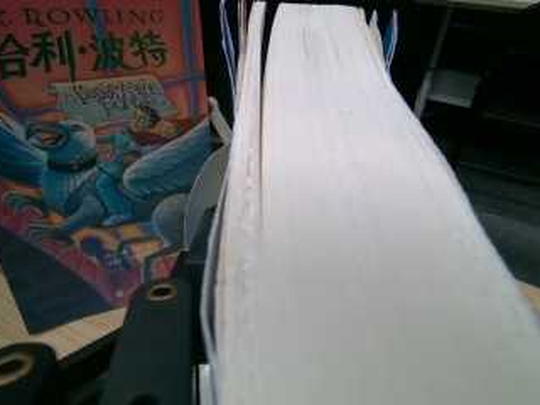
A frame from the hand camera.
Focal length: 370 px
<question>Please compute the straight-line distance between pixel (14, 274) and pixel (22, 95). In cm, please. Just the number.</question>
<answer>12.8</answer>
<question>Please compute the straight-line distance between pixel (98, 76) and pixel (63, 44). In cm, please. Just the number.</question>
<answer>2.7</answer>
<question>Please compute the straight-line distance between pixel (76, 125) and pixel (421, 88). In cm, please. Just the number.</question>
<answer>179.3</answer>
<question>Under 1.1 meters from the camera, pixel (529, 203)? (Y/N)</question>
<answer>N</answer>
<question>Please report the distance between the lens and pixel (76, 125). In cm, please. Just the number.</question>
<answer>25.0</answer>
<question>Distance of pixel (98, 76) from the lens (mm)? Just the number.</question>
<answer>246</answer>
